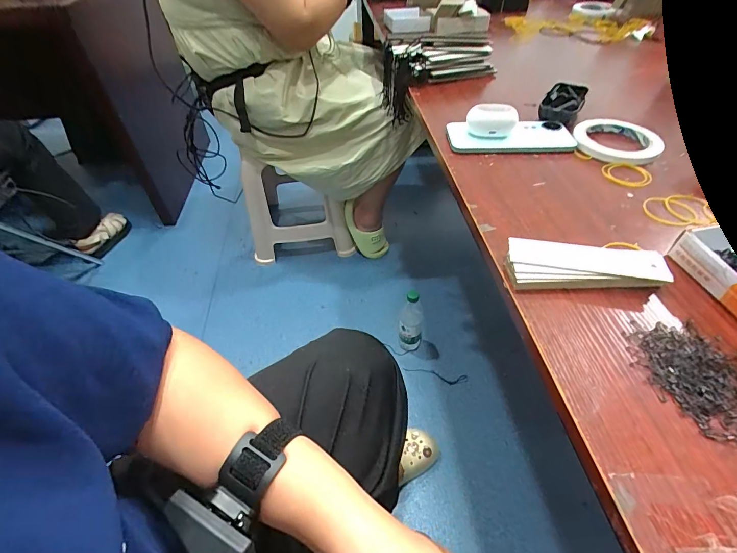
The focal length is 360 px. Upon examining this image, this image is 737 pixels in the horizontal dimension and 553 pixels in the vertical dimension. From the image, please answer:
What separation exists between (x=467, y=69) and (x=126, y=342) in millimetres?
674

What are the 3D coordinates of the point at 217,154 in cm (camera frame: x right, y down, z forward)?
(-49.1, -39.8, 117.3)

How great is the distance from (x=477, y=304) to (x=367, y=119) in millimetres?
687

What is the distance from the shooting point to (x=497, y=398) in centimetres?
101.4

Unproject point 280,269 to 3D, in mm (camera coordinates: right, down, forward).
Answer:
(-339, -27, 1389)

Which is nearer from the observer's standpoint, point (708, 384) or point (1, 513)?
point (1, 513)

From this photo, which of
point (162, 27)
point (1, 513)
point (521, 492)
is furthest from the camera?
point (162, 27)

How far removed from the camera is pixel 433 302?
1.243 m

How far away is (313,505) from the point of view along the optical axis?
0.770ft

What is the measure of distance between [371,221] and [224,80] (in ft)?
1.962

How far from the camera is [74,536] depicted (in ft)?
0.483

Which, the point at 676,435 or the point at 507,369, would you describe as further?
the point at 507,369

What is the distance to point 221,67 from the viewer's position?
87.3 cm

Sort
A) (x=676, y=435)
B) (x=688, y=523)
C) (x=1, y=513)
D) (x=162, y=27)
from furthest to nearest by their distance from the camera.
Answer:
(x=162, y=27), (x=676, y=435), (x=688, y=523), (x=1, y=513)

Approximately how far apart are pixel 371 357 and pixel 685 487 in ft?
0.902

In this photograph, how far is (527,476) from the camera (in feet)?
2.877

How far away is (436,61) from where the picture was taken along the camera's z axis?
2.049 ft

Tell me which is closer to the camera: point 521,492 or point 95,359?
point 95,359

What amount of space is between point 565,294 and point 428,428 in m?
0.738

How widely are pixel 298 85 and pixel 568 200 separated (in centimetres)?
75.1

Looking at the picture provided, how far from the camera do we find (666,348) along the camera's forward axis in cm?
26.8

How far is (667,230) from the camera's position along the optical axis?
359 millimetres

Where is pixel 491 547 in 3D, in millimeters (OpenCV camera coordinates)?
(264, 581, 772)
